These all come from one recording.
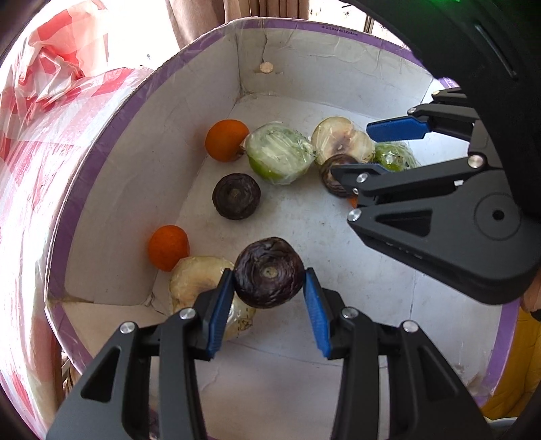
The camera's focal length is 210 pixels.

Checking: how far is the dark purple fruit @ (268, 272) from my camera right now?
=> 11.1cm.
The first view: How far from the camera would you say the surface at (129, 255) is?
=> 12.7cm.
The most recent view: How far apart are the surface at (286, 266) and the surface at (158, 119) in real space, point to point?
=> 13.8cm.
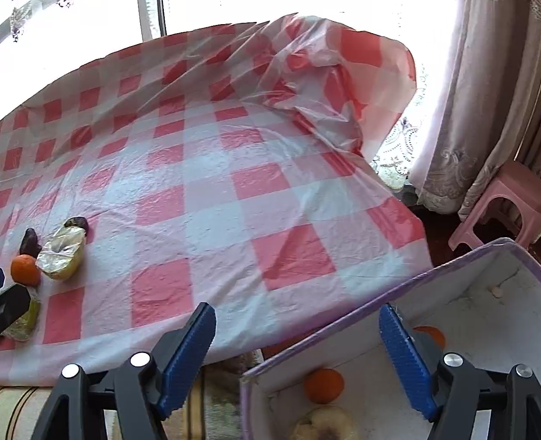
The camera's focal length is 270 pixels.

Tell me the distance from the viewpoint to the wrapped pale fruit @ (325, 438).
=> 16.1cm.
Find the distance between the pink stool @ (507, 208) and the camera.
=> 100.2cm.
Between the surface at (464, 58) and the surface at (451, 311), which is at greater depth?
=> The surface at (464, 58).
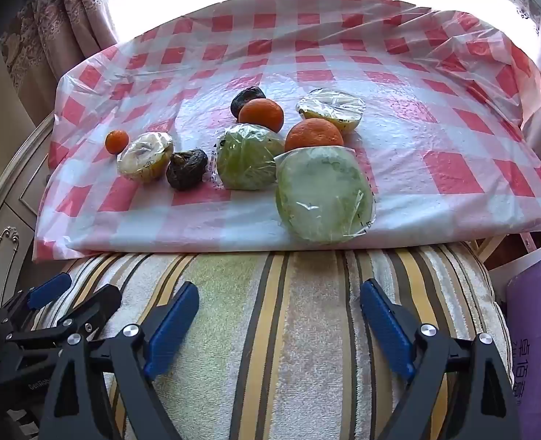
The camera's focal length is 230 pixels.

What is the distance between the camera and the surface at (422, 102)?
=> 22.1cm.
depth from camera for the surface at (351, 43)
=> 38.7cm.
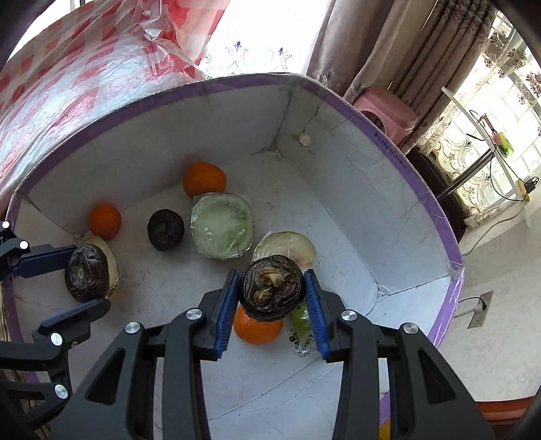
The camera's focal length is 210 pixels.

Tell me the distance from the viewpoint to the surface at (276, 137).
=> 24.9cm.
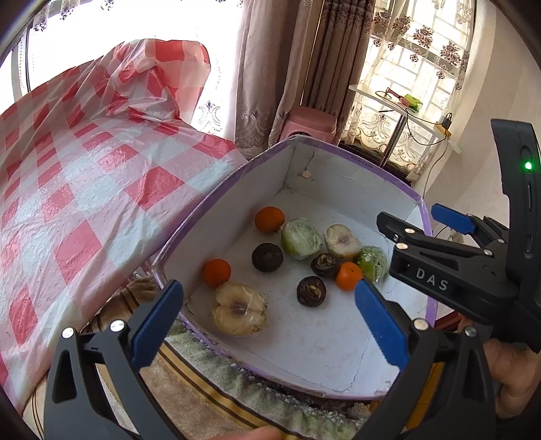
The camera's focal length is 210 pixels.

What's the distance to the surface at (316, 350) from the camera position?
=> 21.6cm.
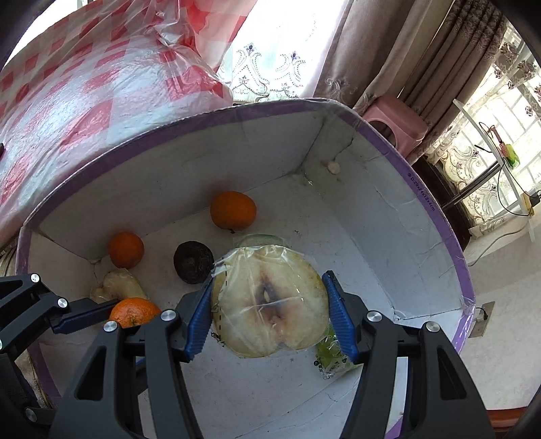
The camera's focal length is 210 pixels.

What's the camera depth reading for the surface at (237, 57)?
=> 72.0cm.
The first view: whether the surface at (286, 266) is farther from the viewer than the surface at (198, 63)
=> No.
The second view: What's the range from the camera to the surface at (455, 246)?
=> 96.3cm.
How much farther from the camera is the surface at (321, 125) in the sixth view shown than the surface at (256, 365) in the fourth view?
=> 3.5cm.
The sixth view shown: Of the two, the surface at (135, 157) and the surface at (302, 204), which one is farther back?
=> The surface at (302, 204).
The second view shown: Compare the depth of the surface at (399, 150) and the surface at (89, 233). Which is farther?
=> The surface at (399, 150).
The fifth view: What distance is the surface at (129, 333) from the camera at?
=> 5.8cm.
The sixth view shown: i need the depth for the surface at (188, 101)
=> 13.3cm.
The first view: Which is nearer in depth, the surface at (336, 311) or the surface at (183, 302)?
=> The surface at (336, 311).
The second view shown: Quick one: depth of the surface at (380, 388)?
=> 21.3cm.
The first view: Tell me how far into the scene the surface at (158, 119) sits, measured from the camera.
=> 12.7cm.
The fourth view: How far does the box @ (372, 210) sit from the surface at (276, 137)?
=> 14.7cm.
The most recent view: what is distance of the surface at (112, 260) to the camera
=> 15.1cm.
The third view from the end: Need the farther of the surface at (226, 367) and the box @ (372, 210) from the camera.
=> The box @ (372, 210).
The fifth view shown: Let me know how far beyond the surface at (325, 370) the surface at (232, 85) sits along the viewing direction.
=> 68.9cm.
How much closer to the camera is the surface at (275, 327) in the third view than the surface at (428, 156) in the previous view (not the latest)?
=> 112.2cm.
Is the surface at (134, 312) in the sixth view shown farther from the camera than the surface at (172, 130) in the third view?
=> No.
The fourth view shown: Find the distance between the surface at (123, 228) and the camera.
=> 18.2cm.
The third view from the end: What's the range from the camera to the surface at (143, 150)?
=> 15.4cm.
